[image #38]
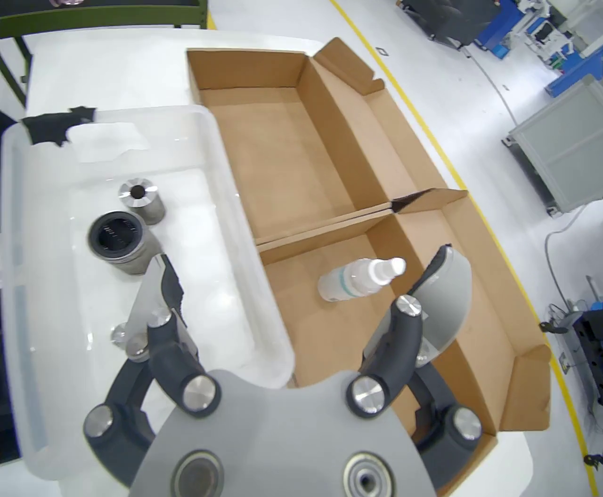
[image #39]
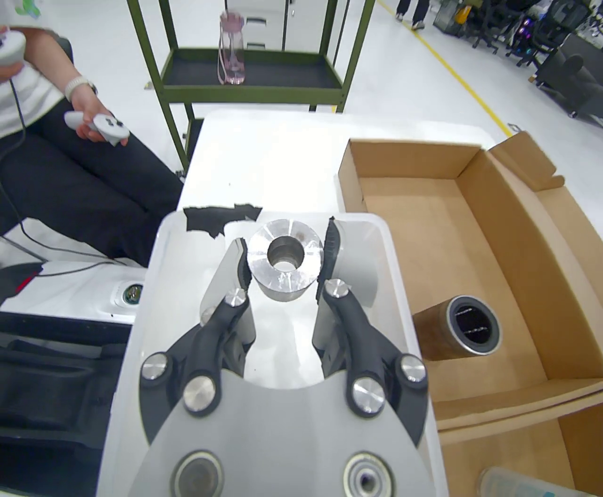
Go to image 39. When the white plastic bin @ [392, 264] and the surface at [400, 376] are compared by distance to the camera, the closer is the surface at [400, 376].
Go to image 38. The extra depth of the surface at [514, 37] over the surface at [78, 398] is 273.0 cm.
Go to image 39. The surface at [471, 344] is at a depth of 17.3 cm.
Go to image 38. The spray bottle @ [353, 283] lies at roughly 23.6 cm from the camera.
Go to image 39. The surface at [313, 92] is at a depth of 78.4 cm.
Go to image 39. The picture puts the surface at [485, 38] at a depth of 276.6 cm.
